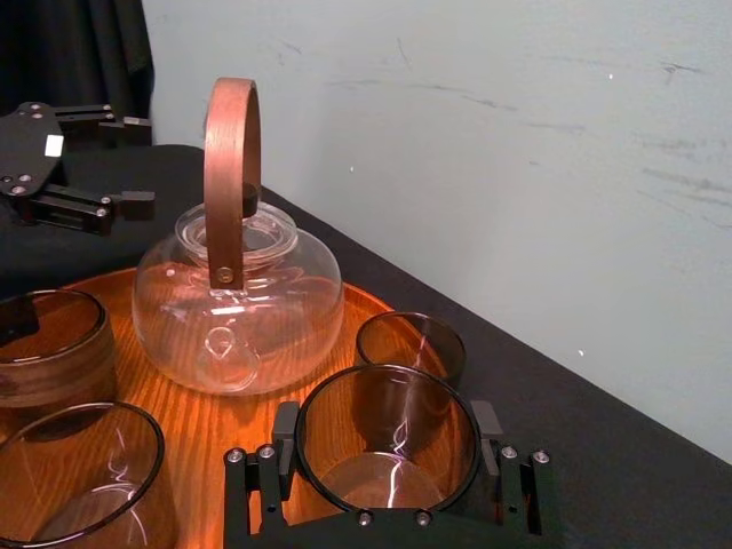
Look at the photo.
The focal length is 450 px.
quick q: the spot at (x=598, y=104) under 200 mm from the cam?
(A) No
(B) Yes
A
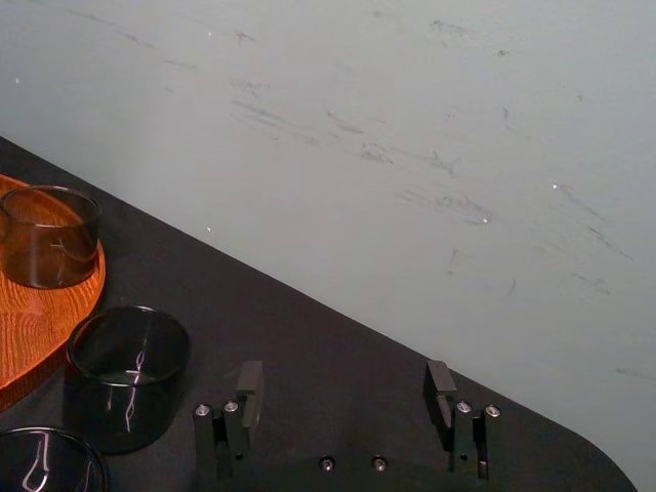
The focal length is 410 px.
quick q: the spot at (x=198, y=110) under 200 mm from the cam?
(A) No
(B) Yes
A
